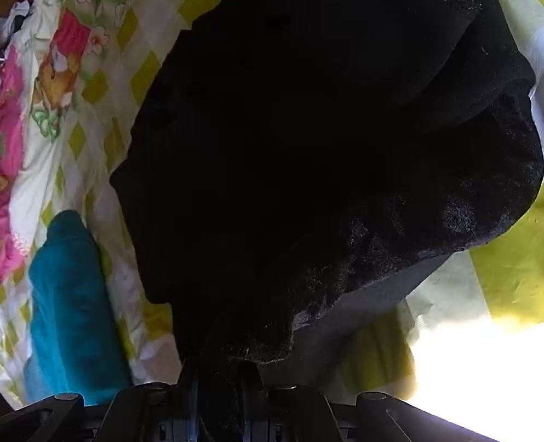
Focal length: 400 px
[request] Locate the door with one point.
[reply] not visible
[request] What is the distance between the surface at 1,228 and the surface at 57,293, measured point to point? Report lengths in mm. No need to be exact. Leave out the unit.
[reply] 578
[request] Point to a teal cloth, then give the depth in mm.
[reply] 71,297, 441 millimetres
[request] In three-dimensional space, how far apart are the surface at 414,218 and the surface at 56,432? Report lengths in mm. No need to be exact. Leave out the unit.
[reply] 140
